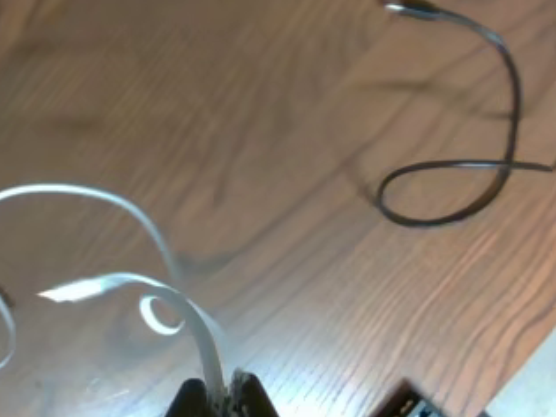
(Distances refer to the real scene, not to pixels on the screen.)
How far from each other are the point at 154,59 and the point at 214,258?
0.149 metres

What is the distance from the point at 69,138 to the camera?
0.386 m

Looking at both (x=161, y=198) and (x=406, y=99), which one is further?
(x=406, y=99)

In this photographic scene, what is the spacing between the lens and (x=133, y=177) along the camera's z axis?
0.398 metres

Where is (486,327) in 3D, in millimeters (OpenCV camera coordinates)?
(164, 95, 475)

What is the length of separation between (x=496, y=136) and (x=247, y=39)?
0.210 m

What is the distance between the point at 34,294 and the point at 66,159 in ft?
0.317

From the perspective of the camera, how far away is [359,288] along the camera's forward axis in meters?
0.445

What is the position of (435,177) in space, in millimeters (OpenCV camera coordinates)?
(119, -23, 460)

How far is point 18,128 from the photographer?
0.377 m

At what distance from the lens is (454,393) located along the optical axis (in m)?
0.468

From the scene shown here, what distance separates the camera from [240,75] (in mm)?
418

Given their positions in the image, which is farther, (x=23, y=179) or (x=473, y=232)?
(x=473, y=232)

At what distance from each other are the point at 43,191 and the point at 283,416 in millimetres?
242

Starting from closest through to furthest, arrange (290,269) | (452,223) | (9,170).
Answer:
(9,170), (290,269), (452,223)

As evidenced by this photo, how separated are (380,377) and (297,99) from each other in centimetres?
22.1

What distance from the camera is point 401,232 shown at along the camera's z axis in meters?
0.453

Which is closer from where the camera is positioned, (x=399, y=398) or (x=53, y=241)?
(x=53, y=241)

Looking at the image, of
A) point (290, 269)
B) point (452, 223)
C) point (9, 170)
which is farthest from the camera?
point (452, 223)

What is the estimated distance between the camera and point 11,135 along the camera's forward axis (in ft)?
1.233

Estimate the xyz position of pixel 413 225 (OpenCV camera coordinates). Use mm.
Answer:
(103, 13, 456)

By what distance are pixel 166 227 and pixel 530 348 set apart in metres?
0.310

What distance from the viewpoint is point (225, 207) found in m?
0.417
